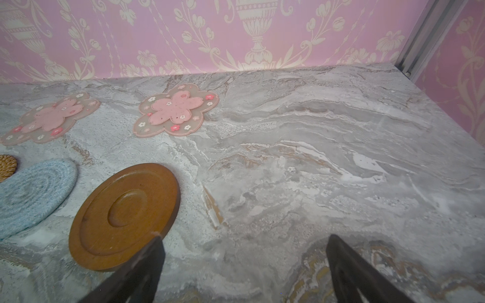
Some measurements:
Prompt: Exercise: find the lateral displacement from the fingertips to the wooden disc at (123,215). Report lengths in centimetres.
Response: That's 13.0 centimetres left.

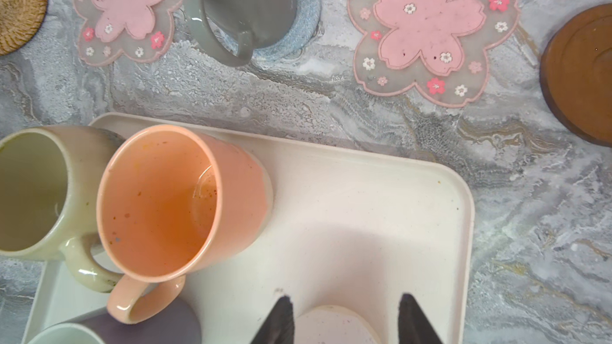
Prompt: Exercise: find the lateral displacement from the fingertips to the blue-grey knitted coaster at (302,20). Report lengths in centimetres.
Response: That's 3.6 centimetres left.

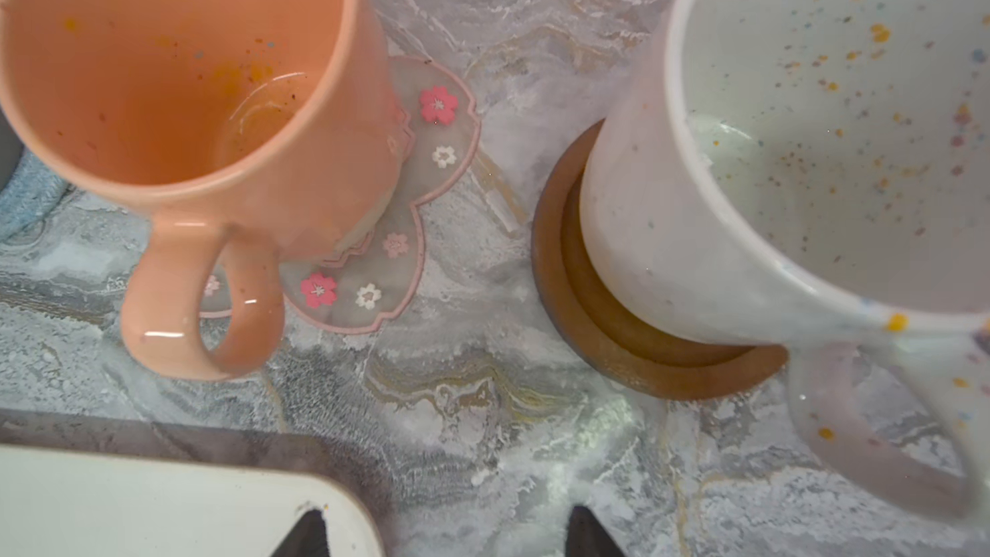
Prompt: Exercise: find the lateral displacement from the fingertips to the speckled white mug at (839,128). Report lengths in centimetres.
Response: That's 12.9 centimetres right.

